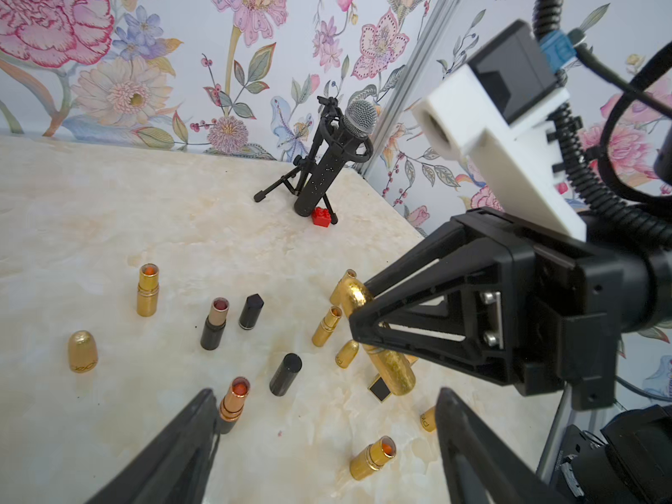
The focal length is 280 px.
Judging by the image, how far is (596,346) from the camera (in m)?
0.104

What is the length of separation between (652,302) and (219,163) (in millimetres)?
616

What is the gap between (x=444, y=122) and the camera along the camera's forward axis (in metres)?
0.112

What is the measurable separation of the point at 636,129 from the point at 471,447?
729mm

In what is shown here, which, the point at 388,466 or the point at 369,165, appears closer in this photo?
the point at 388,466

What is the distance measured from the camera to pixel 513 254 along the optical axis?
115 mm

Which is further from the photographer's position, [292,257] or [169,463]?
[292,257]

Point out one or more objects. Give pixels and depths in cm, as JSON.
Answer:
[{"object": "gold tube", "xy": [373, 458], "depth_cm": 25.8}, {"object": "gold cap", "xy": [83, 351], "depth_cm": 22.9}, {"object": "copper tube", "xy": [235, 399], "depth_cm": 22.5}]

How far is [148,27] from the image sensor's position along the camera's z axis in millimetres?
426

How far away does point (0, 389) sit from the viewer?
0.689 feet

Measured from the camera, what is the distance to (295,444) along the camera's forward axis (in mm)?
276

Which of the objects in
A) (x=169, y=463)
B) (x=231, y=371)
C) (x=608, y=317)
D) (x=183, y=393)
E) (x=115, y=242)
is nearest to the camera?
(x=169, y=463)

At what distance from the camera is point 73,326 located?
10.23 inches

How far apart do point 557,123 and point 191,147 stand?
2.086 ft

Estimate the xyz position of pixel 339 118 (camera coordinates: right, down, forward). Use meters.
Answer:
(0.005, -0.211, 0.472)

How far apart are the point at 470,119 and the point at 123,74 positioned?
22.37 inches

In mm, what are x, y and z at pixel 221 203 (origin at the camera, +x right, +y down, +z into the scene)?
(-201, -80, 485)

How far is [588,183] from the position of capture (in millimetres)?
130
